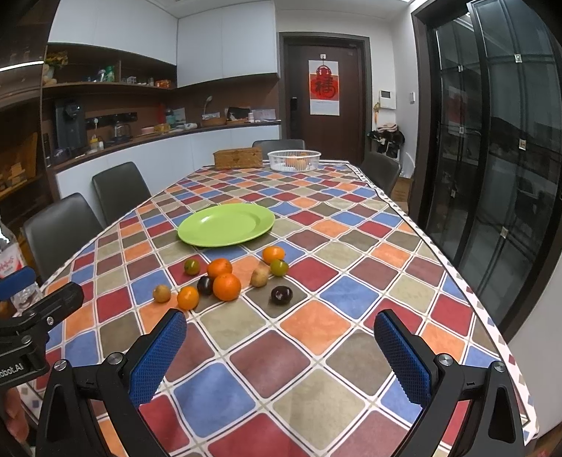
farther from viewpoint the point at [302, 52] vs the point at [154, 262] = point at [302, 52]
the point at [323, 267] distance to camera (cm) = 37
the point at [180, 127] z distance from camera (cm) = 208
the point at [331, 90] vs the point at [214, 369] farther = point at [331, 90]
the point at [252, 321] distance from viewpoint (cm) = 27
